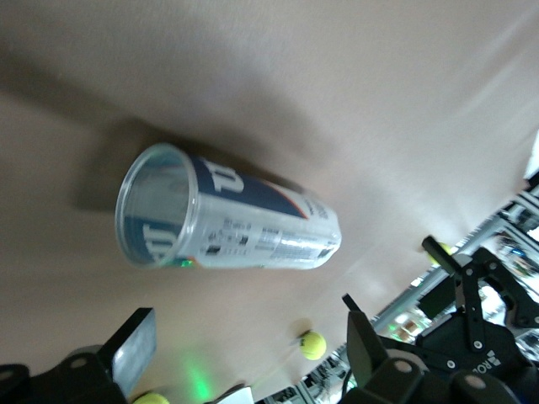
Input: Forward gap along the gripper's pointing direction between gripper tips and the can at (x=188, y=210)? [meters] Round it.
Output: about 0.02 m
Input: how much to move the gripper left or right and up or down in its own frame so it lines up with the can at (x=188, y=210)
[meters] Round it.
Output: 0.04 m left / 0.06 m up
